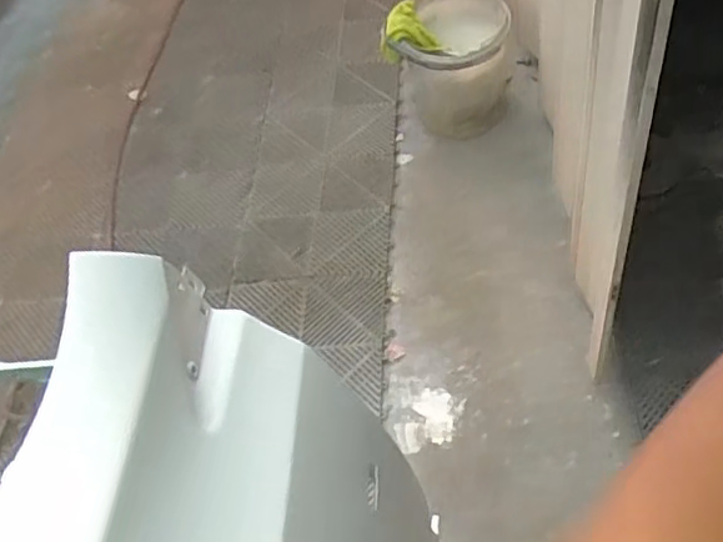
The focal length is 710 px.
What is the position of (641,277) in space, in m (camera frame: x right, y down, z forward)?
(0.653, 0.016, 1.592)

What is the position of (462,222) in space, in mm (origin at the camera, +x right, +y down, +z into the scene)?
(270, -128, 1876)

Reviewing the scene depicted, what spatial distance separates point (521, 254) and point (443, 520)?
0.71 m

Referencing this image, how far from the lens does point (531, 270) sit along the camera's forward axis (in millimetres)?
1737

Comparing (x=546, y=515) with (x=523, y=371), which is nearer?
(x=546, y=515)

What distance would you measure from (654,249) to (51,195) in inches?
62.65

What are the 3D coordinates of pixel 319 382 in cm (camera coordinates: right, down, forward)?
(-4.3, 11.9, 77.4)

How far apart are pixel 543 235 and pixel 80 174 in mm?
1318

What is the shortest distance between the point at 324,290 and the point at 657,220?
32.59 inches

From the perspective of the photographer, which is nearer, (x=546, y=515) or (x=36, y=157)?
(x=546, y=515)

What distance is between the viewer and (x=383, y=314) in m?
1.72

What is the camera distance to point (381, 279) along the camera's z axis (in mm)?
1779

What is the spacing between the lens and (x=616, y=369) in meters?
1.50

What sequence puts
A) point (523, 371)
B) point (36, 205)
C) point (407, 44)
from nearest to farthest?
point (523, 371) → point (407, 44) → point (36, 205)

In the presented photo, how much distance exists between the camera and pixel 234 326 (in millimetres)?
659

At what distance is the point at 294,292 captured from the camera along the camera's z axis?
1.77m

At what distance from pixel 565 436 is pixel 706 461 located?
132.7 centimetres

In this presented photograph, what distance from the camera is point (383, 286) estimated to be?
1.77 meters

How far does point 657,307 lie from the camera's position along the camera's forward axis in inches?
60.95

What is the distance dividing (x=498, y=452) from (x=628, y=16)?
87.9 centimetres

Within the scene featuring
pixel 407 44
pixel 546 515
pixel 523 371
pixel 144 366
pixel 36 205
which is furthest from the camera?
pixel 36 205

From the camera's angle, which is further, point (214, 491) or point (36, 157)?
point (36, 157)

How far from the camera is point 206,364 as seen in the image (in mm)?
625
